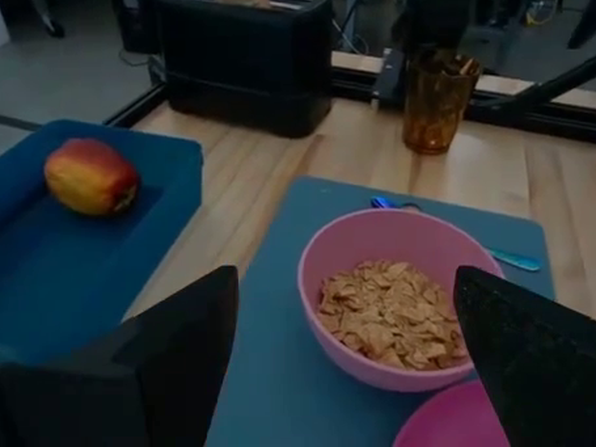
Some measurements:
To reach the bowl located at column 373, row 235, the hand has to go right.
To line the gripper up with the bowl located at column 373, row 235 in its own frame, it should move 41 mm right and 88 mm down.
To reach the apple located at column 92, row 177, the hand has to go left.
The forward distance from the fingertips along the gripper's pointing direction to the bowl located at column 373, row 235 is 248 mm.
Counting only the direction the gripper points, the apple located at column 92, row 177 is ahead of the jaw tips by 303 mm.
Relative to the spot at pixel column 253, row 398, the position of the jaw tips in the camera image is higher.
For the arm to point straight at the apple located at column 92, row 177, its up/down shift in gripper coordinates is 51 mm down.
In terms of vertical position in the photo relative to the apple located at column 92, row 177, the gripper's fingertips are further down.
